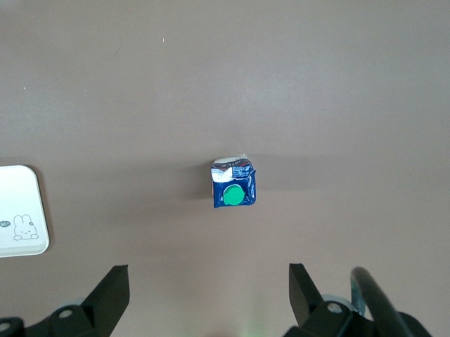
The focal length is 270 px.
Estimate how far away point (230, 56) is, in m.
0.584
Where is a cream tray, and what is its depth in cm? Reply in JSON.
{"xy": [21, 211], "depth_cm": 63.4}
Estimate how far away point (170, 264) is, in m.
0.669
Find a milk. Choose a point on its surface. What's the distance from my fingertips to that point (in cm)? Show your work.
Where the fingertips would meet: pixel (208, 268), depth ≈ 16.4 cm
Milk: pixel (233, 188), depth ≈ 42.7 cm
Forward = object depth - fingertip depth = 42.7 - 16.4 = 26.3 cm
Right of the fingertips ≈ 2.2 cm
Down from the fingertips ≈ -3.0 cm
Distance = √(forward² + right² + down²) = √(26.3² + 2.2² + (-3.0)²) = 26.6 cm
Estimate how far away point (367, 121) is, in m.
0.608
